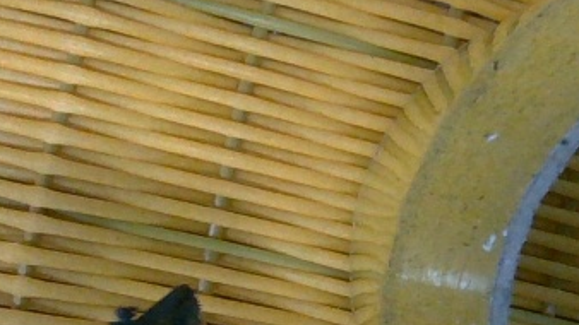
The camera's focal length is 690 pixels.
Q1. Were the yellow basket at <112, 127> exchanged with an item placed at the very middle of the picture, in which direction, left or right, would the yellow basket at <112, 127> be carried?
A1. Right.

Q2. In standard image coordinates, is the x value of the yellow basket at <112, 127> greater than half the image width?
A2. No.

